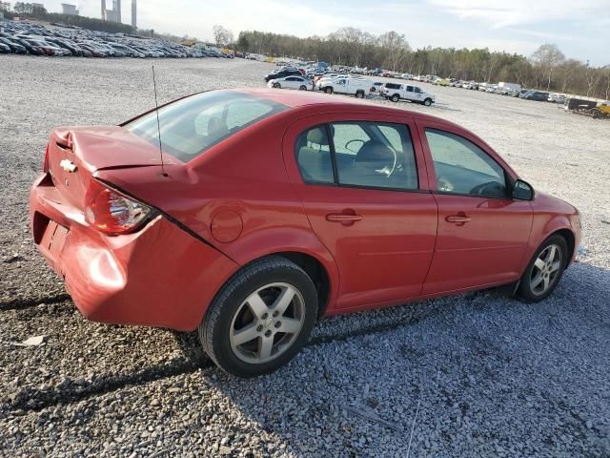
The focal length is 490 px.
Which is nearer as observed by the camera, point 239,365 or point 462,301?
point 239,365

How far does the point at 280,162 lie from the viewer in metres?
2.86

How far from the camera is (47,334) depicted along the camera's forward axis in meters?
3.09

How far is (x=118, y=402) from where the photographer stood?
265 centimetres

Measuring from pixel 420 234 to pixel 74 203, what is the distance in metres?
2.25

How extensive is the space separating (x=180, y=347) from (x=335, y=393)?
103 centimetres

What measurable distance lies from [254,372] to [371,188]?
54.3 inches

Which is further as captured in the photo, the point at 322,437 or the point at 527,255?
the point at 527,255

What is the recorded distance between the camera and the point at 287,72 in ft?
147

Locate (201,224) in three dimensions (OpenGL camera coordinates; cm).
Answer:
(-54, 2, -254)

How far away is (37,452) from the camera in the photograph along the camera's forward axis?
2.27 meters

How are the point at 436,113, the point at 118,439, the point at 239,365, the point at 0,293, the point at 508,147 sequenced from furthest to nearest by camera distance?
the point at 436,113 > the point at 508,147 > the point at 0,293 > the point at 239,365 > the point at 118,439

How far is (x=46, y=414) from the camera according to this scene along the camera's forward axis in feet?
8.16

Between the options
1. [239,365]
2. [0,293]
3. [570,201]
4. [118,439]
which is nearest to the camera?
[118,439]

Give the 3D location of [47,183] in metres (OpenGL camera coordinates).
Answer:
(-1.74, 0.31, -3.31)

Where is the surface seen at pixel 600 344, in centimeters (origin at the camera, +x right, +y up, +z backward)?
(250, -98, -414)

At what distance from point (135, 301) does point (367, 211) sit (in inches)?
58.8

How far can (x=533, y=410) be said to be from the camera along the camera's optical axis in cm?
313

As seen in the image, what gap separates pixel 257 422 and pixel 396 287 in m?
1.41

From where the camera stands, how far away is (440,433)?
2.82 m

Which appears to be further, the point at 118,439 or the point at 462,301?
the point at 462,301

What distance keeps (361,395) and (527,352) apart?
5.25 feet

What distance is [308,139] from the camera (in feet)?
9.87
